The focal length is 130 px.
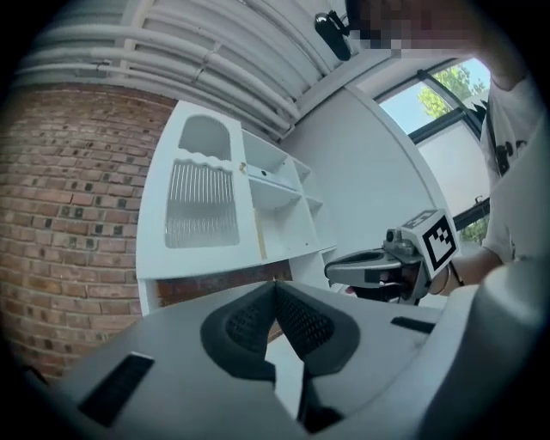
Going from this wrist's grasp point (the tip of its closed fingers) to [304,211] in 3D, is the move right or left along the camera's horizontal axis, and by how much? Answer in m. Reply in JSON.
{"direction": "right", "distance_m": 0.174}

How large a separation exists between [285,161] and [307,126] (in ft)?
3.08

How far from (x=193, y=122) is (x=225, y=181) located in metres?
0.29

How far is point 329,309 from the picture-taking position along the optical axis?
0.06 meters

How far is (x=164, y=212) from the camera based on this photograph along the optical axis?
0.26 meters

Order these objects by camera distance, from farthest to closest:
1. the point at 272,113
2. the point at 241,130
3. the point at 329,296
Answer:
the point at 272,113, the point at 241,130, the point at 329,296

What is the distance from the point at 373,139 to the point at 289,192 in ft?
3.21

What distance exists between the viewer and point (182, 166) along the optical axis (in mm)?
323

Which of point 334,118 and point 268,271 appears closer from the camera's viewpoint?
point 268,271

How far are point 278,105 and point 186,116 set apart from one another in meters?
1.07

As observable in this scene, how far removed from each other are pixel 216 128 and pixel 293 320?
0.65 m

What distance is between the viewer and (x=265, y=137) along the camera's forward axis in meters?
1.56

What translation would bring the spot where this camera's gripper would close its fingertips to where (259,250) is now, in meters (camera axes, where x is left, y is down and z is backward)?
(0.056, 0.050, -0.281)

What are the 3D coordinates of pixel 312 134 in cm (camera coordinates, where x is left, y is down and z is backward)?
(-44.7, -98.5, -135.7)

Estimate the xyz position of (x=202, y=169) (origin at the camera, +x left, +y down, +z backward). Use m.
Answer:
(0.230, -0.152, -0.369)

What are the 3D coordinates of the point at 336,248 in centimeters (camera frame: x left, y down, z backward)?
(-55.4, 28.4, -108.3)

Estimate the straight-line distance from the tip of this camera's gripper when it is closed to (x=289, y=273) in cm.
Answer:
89.8

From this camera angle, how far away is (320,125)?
127.7 cm

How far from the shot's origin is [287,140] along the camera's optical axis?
5.380 ft

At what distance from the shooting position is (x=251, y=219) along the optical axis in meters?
0.42

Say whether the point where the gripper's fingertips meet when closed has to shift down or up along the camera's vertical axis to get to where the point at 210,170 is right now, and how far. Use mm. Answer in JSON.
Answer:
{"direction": "up", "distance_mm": 206}

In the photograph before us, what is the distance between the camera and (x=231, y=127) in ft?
1.65

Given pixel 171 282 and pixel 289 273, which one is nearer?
pixel 171 282

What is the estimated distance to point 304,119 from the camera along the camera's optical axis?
1445mm

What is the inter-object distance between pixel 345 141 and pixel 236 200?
126.9 cm

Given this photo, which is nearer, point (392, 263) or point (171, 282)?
point (392, 263)

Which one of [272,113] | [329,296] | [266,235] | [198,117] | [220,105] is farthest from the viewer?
[272,113]
